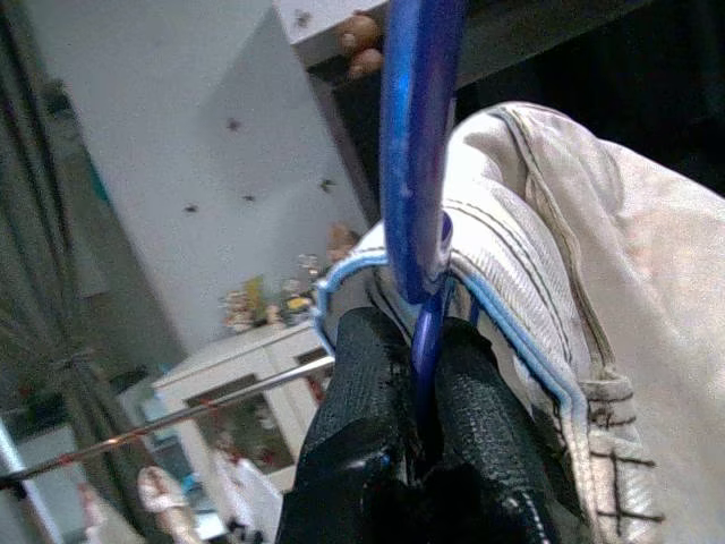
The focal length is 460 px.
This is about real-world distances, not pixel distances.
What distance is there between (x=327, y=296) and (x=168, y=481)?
872 millimetres

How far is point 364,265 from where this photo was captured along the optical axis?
3.88 inches

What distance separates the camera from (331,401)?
0.07 meters

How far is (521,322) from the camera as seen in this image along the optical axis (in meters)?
0.09

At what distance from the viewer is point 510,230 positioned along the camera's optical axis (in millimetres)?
113

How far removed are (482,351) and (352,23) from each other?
3.679ft

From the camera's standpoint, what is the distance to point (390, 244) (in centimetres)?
6.6

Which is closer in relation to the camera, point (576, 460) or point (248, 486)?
point (576, 460)

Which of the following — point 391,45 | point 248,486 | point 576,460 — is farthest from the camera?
point 248,486

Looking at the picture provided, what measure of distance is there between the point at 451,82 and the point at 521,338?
2.00 inches

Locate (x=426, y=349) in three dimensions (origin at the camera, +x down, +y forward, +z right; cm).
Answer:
(1.3, 7.5, 1.1)

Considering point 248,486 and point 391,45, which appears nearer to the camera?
point 391,45

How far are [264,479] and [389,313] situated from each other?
0.72m

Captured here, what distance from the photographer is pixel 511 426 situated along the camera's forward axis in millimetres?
62

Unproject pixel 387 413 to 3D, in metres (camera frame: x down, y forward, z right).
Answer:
(0.020, 0.064, 0.004)

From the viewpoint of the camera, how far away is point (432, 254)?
67mm

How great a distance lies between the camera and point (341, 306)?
0.10 meters

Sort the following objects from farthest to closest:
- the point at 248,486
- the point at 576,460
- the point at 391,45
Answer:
the point at 248,486 > the point at 576,460 > the point at 391,45

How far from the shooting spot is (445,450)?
6.4 cm

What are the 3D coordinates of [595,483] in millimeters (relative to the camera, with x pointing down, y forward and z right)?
(38, 82, 42)

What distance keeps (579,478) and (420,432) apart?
0.114 ft
